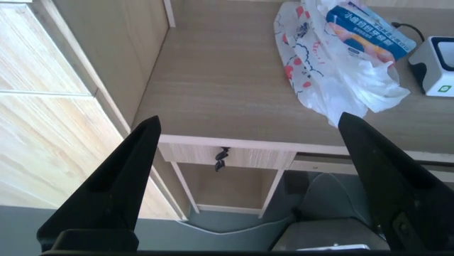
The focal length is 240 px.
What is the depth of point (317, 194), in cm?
106.6
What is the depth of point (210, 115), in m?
0.447
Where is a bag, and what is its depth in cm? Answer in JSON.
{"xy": [341, 82], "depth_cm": 39.1}
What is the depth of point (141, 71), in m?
0.461
